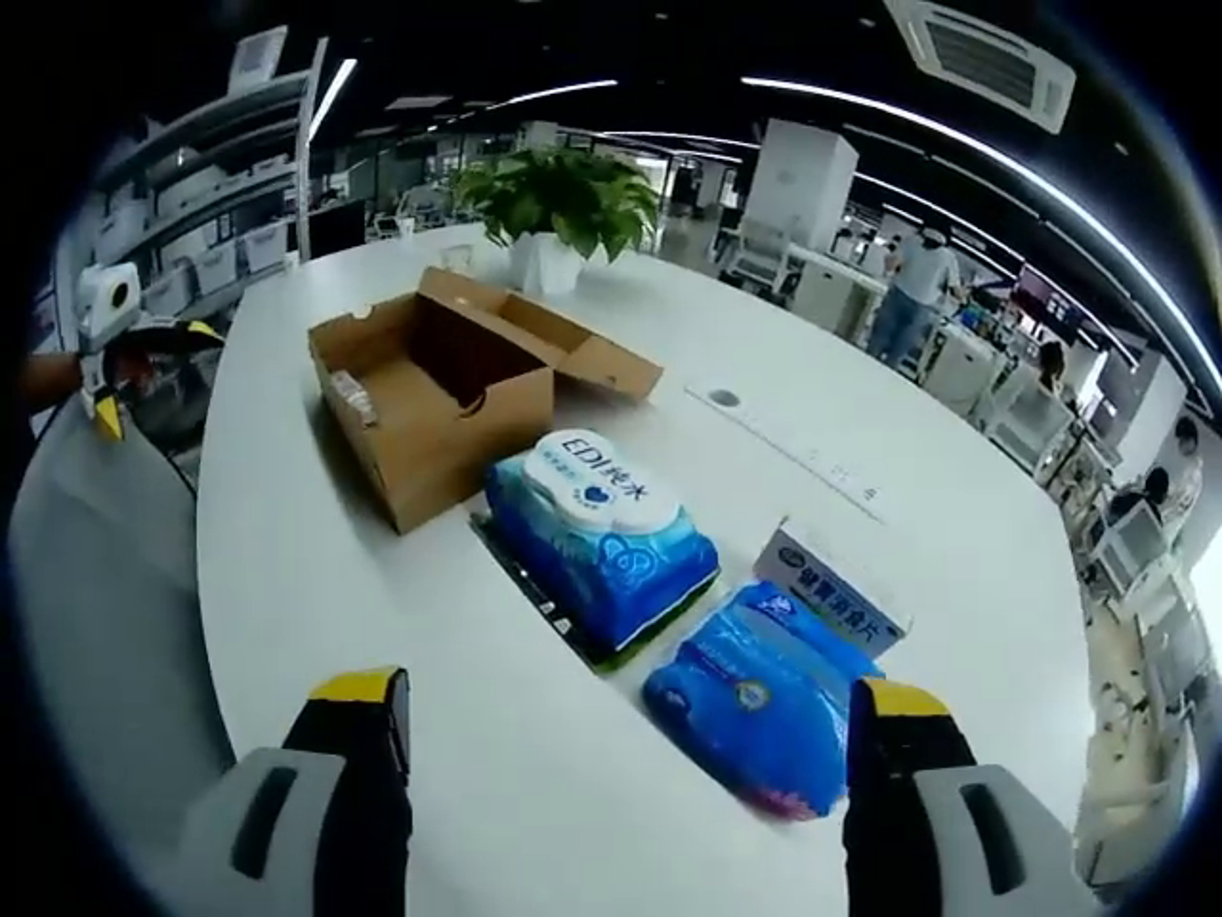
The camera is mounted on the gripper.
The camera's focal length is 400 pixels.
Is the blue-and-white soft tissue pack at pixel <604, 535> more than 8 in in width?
no
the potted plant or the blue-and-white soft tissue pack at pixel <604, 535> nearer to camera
blue-and-white soft tissue pack
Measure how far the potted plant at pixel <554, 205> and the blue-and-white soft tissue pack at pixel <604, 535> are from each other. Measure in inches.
24.0
